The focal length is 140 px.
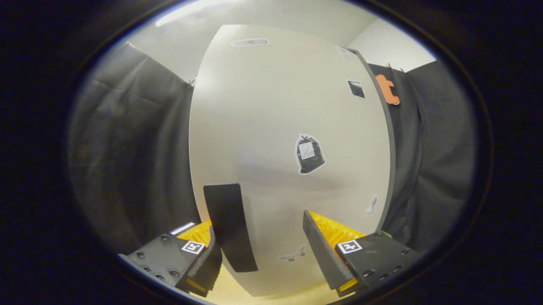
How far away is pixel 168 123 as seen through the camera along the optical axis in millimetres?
595

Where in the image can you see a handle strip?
(231,226)

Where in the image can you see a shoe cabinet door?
(271, 140)

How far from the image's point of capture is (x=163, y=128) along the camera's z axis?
22.07 inches

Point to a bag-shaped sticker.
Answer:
[309,154]

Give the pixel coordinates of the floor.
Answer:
(237, 292)

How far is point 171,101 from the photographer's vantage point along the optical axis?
614mm
